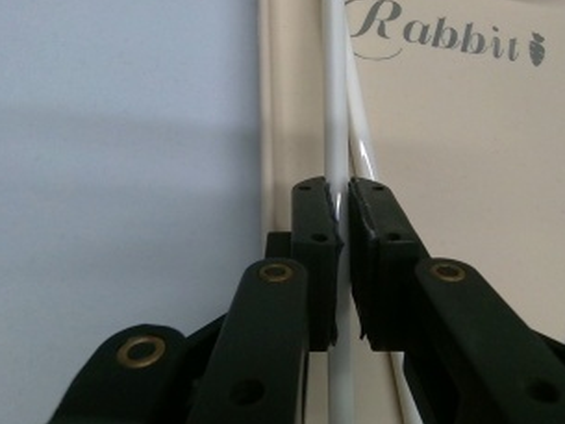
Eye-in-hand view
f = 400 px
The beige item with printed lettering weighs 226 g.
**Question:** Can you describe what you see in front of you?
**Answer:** My black gripper jaws are in the foreground, with a long, thin white rod between them and another white rod beside it. Behind them is a beige surface printed with the word "Rabbit" and a small dark icon. A plain pale blue-grey surface fills the left side.

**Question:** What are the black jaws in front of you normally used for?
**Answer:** Gripping and holding objects

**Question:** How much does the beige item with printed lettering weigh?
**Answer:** 226 g

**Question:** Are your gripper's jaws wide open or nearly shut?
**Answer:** They are nearly shut.

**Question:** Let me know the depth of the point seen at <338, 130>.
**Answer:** 11.4 cm

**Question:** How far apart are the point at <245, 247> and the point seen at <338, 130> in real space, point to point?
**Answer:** 4.2 cm

